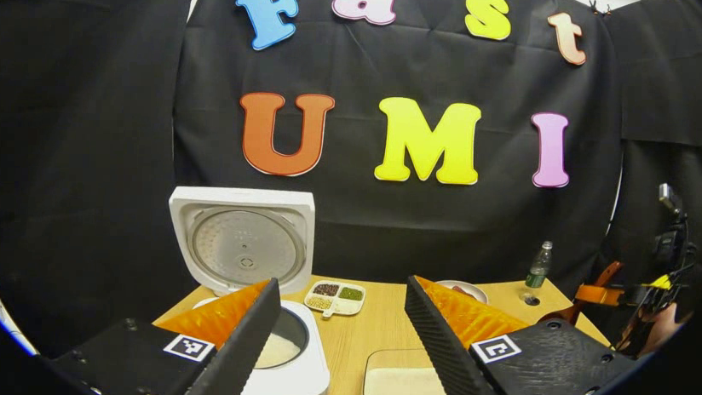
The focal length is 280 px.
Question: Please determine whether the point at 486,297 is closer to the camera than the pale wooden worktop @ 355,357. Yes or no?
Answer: No.

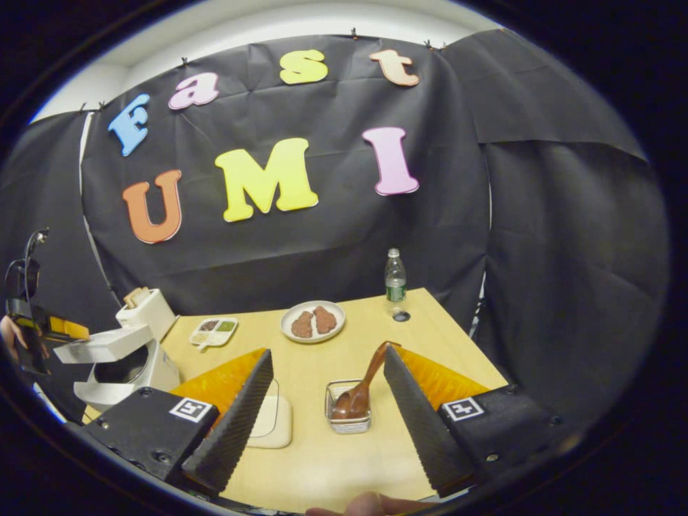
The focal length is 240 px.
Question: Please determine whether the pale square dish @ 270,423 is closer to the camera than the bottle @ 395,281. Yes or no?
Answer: Yes.

